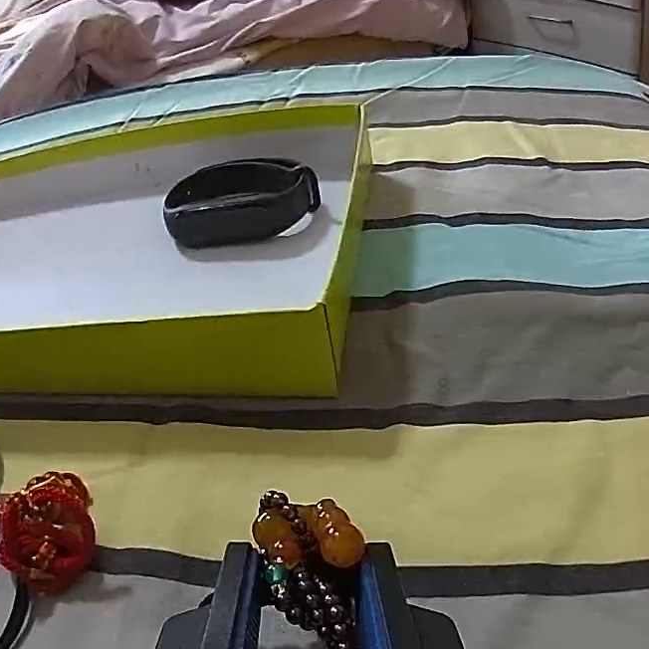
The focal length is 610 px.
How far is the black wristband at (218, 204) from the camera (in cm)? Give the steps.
Real span ≈ 6.4 cm
Endpoints: (164, 212), (318, 190)
Span in the image = √((318 − 164)² + (212 − 190)²) = 156 px
Depth = focal length × real span / span in the image = 610 × 6.4 / 156 = 25.0 cm
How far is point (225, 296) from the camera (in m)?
0.221
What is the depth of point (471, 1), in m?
1.047
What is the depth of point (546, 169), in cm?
25.2
